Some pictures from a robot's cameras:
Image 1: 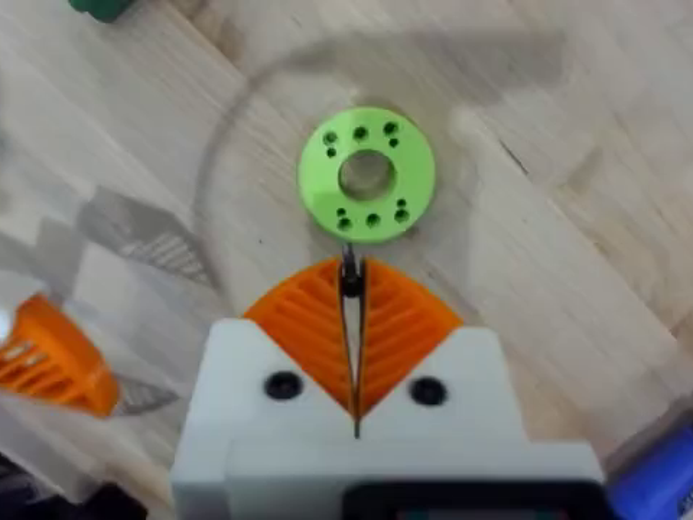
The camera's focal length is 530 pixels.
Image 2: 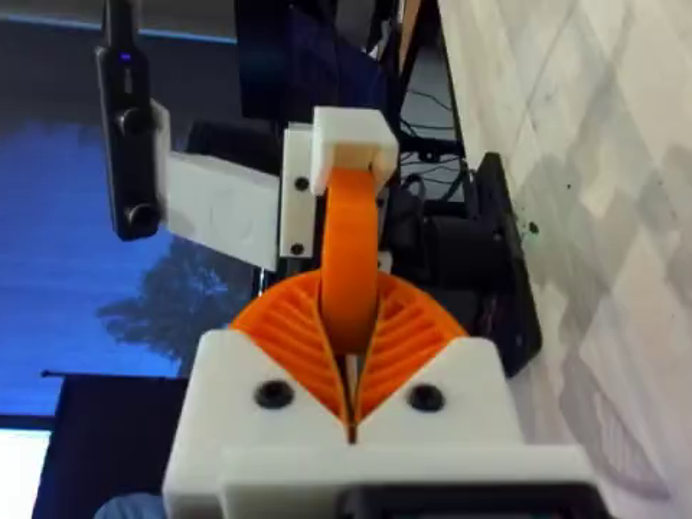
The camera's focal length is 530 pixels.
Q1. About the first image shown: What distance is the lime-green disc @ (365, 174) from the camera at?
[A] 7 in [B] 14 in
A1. B

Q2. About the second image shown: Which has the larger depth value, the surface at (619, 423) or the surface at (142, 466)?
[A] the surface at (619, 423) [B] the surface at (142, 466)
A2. B

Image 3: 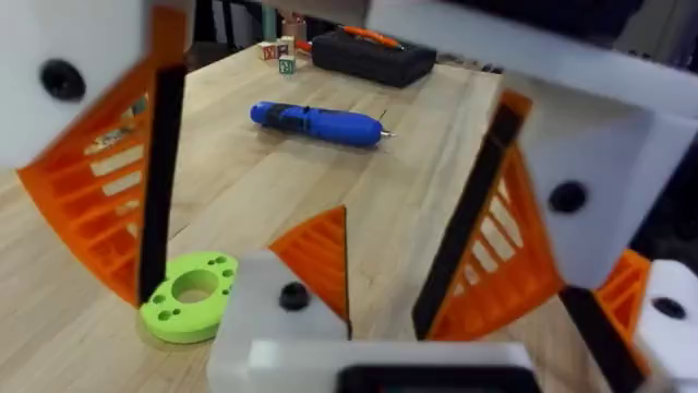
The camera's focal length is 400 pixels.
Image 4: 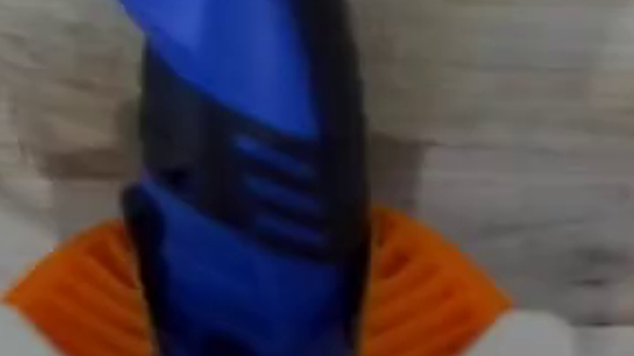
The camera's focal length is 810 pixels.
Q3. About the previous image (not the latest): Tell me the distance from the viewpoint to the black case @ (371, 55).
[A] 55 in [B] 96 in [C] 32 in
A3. C

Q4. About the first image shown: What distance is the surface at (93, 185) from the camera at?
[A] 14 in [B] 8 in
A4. A

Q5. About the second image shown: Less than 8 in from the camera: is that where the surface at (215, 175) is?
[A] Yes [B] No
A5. B

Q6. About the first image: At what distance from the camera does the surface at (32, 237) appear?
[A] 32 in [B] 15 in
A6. B

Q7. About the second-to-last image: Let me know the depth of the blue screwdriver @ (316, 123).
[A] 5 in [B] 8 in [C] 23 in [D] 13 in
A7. C

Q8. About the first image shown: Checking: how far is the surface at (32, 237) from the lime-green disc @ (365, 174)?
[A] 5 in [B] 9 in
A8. B

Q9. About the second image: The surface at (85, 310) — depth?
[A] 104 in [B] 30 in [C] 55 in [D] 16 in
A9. A

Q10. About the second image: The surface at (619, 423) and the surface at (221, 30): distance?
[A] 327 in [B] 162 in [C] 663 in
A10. B

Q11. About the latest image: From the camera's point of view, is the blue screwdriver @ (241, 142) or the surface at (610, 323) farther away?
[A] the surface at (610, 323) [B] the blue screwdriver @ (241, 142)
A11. A

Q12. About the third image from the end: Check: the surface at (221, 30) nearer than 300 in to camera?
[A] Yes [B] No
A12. A

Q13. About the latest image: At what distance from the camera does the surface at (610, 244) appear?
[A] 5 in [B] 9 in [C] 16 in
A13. B

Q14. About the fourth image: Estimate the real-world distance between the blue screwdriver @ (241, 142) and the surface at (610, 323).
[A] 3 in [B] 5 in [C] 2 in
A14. B

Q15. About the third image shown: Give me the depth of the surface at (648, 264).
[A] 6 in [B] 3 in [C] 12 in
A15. A

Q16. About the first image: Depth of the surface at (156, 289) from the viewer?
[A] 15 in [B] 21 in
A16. A

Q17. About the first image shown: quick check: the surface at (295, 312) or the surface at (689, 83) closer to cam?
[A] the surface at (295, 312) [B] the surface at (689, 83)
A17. A

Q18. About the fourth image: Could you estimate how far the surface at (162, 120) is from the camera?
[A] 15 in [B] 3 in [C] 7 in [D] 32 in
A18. C

